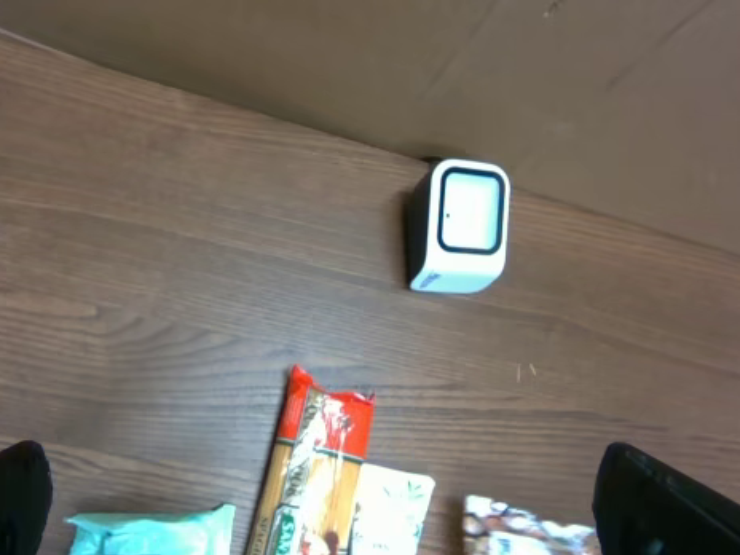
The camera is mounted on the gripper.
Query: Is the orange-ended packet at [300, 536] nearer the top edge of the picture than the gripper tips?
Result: no
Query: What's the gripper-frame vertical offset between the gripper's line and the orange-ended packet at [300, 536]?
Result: 0.303 m down
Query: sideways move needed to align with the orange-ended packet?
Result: 0.013 m left
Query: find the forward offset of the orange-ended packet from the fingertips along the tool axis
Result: ~0.225 m
